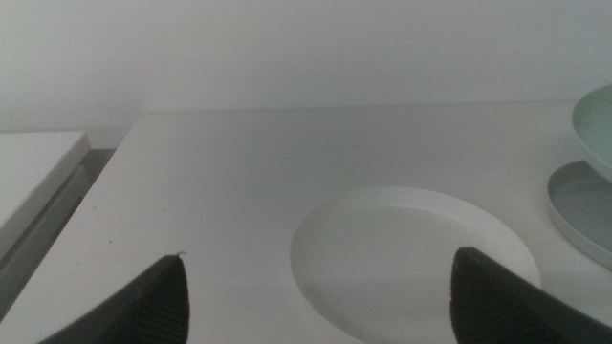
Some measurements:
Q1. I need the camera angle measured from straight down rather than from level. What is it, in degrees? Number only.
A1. 59

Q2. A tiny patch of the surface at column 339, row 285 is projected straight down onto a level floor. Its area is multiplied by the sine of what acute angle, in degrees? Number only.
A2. 89

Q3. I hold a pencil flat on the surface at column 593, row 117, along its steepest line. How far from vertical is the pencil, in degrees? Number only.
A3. 44

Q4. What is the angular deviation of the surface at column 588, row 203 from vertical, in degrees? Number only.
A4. 90

